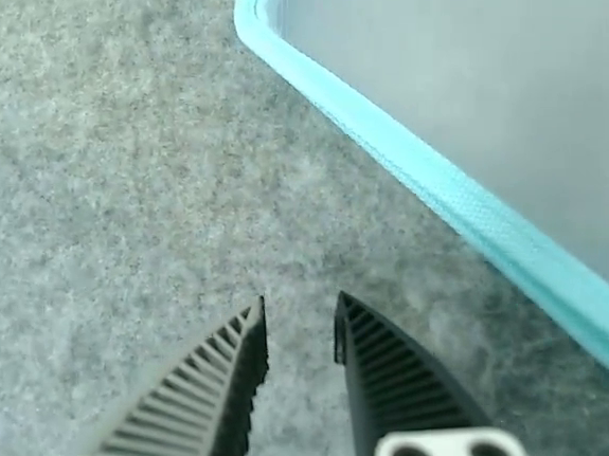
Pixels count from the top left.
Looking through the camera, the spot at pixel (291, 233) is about 15.7 cm away.
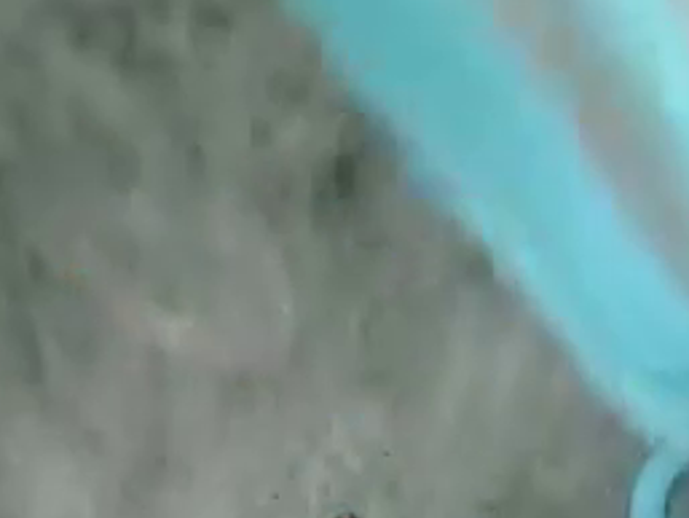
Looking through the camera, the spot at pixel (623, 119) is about 19.1 cm away.
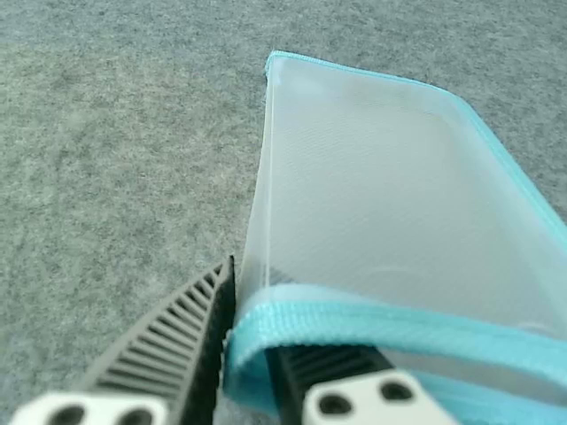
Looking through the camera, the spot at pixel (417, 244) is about 19.7 cm away.
